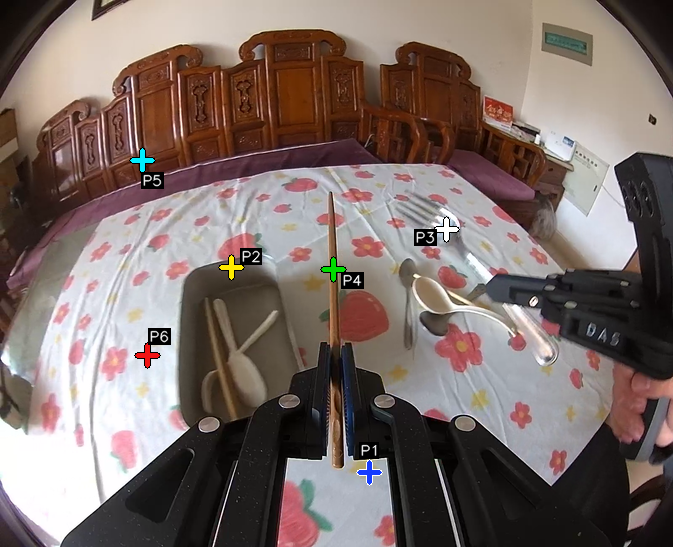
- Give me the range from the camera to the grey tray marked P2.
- approximately 31.3 centimeters
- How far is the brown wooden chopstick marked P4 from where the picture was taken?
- approximately 16.2 centimeters
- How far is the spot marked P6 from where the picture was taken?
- approximately 26.3 centimeters
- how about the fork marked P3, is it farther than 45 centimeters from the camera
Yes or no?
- no
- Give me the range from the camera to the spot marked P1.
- approximately 19.6 centimeters
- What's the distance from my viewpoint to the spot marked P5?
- approximately 91.3 centimeters
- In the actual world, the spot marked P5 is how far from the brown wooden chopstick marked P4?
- approximately 137.5 centimeters
